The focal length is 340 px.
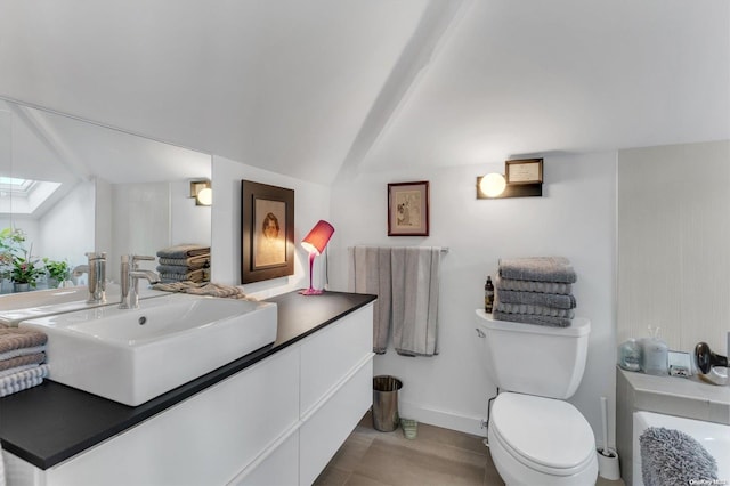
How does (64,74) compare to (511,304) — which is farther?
(511,304)

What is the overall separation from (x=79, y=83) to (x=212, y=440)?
105 centimetres

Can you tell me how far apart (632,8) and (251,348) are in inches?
65.8

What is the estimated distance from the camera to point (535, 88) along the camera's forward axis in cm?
152

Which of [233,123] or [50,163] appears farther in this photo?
[233,123]

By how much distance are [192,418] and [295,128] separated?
1256 mm

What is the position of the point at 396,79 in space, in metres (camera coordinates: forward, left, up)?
(1.55, -0.14, 0.74)

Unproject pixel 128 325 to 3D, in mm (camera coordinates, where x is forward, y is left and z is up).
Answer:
(1021, 709, -248)

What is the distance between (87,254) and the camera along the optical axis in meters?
1.11

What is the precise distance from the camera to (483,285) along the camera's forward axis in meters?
2.10

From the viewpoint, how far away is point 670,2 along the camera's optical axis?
1133mm

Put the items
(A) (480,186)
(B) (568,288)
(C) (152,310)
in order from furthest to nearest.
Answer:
1. (A) (480,186)
2. (B) (568,288)
3. (C) (152,310)

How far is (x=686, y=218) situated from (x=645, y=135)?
469mm

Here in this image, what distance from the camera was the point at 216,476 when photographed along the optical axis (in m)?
0.89

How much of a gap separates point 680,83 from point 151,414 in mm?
2152

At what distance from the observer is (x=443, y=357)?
2.22m

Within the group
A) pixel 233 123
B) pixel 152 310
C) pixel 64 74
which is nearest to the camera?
pixel 64 74

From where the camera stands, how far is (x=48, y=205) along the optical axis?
102 cm

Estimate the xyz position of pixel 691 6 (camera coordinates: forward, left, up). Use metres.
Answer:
(1.14, -1.09, 0.79)

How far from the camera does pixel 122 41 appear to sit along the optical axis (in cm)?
91

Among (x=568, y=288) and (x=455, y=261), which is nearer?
(x=568, y=288)

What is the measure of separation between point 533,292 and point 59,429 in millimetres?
1793

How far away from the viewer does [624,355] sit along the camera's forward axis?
70.7 inches
